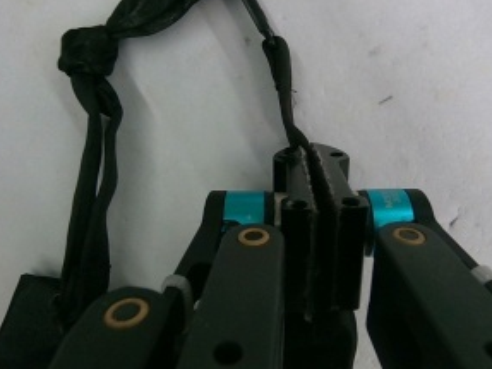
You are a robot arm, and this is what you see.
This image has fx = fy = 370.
For my lab report, what is the width of the knot near (88, 55) (mm)? 16
What distance separates the knot near (88, 55) from the black strap near (155, 4) (mm)? 25
